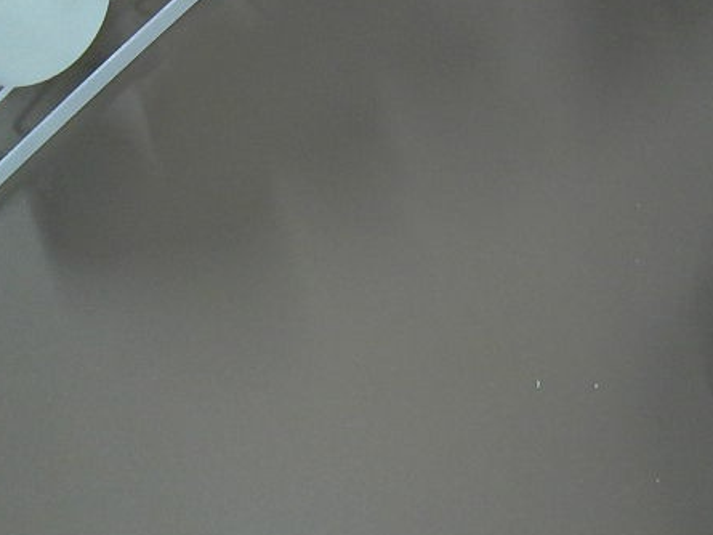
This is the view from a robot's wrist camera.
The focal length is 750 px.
Estimate the camera's range to the spot at pixel x=542, y=388. Tell me briefly.
Estimated at 34.9 cm.
More than 80 cm between the camera and the spot at pixel x=24, y=141? (yes/no)
no
Estimate the distance between the camera and the spot at pixel x=241, y=141. Answer in a sentence.
It's roughly 36.9 cm from the lens.
Can you measure the spot at pixel x=241, y=141 to the spot at pixel x=542, y=388? Tell me briefly.
roughly 18.8 cm
